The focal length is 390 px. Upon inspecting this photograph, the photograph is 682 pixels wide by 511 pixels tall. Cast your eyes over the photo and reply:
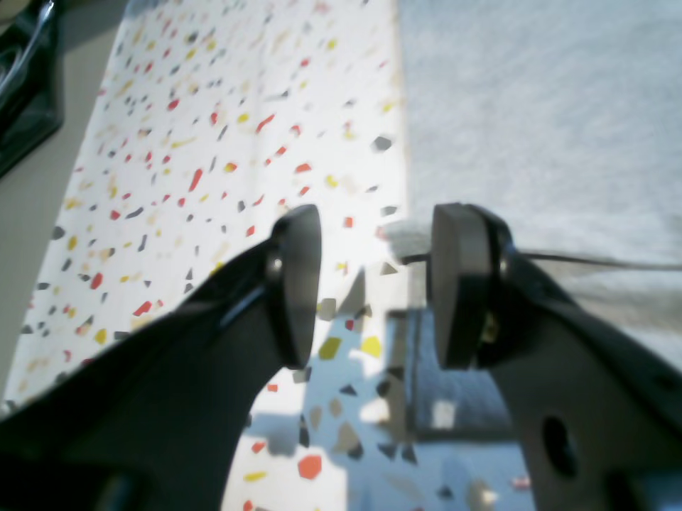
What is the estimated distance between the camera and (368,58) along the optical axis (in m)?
0.28

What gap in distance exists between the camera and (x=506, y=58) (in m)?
0.23

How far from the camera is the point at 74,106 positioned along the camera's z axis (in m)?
0.50

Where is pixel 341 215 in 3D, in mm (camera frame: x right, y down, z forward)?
(1, -25, 246)

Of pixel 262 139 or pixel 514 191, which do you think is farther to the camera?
pixel 262 139

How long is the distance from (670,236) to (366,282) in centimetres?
14.6

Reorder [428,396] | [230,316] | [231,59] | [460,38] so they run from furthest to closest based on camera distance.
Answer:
[231,59], [460,38], [428,396], [230,316]

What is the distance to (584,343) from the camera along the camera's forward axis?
0.194ft

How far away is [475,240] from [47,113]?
0.58 m

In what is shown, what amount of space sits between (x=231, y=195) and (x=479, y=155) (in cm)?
18.2

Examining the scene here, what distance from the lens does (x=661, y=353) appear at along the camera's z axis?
0.14 meters

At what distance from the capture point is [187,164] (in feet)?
1.12

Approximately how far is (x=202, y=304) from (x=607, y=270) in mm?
158

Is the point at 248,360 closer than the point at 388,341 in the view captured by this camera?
Yes

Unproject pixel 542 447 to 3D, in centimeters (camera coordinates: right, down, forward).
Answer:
(4.0, 3.8, 7.2)

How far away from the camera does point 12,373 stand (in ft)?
1.10

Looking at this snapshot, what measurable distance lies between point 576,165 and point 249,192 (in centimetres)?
21.5

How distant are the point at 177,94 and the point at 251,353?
384 millimetres

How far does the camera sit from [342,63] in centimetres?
29.7

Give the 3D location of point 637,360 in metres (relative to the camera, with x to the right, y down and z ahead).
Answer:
(0.046, 0.016, 0.055)

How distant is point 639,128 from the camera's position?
0.571ft

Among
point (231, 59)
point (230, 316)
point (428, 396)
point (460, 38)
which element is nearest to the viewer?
point (230, 316)

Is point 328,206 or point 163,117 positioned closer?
point 328,206
